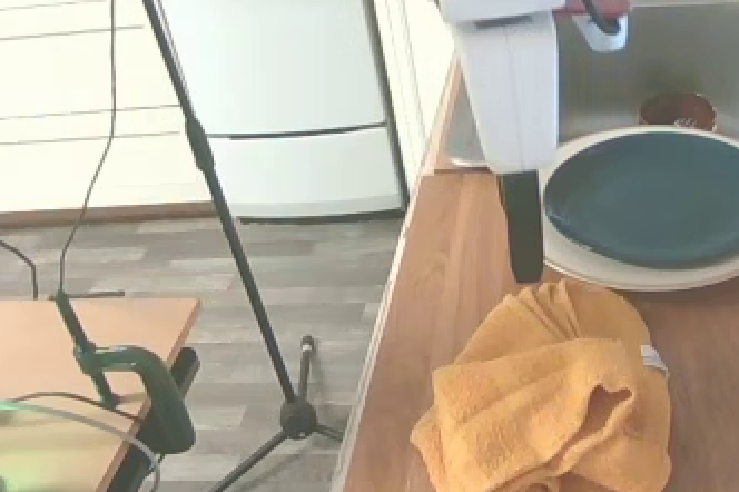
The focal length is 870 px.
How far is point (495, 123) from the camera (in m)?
0.443
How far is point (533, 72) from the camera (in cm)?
43.7
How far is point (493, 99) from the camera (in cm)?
43.9
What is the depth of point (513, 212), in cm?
51.1
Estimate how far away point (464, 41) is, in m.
0.441
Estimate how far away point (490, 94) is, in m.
0.439
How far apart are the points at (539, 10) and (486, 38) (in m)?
0.030
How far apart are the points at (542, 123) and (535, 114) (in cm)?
0.6
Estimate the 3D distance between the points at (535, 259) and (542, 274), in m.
0.013
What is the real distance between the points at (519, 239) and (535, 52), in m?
0.133
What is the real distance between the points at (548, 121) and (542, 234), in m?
0.100
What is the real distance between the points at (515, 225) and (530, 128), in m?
0.091
